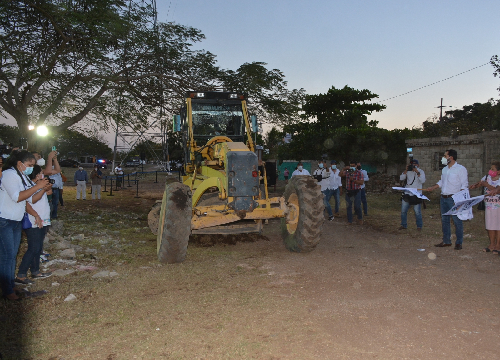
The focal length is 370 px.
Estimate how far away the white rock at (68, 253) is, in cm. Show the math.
Edges: (59, 253), (75, 256)
Physical span ~ 27.8 cm
Span in the image = sqrt((75 - 59)**2 + (256 - 253)**2) = 16 px
Depth = focal length * physical span / span in the image = 370 * 27.8 / 16 = 642.9 cm
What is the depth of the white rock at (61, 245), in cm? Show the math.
Edges: (49, 248), (70, 244)
Physical span ~ 39.5 cm
Span in the image = sqrt((70 - 49)**2 + (248 - 244)**2) = 21 px
Depth = focal length * physical span / span in the image = 370 * 39.5 / 21 = 696.0 cm
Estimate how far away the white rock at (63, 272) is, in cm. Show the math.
Edges: (52, 273), (74, 272)
Physical span ~ 34.3 cm
Span in the image = sqrt((74 - 52)**2 + (273 - 272)**2) = 22 px
Depth = focal length * physical span / span in the image = 370 * 34.3 / 22 = 576.9 cm
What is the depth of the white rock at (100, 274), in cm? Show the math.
Edges: (92, 276), (108, 274)
Physical span ~ 24.8 cm
Span in the image = sqrt((108 - 92)**2 + (276 - 274)**2) = 16 px
Depth = focal length * physical span / span in the image = 370 * 24.8 / 16 = 573.5 cm
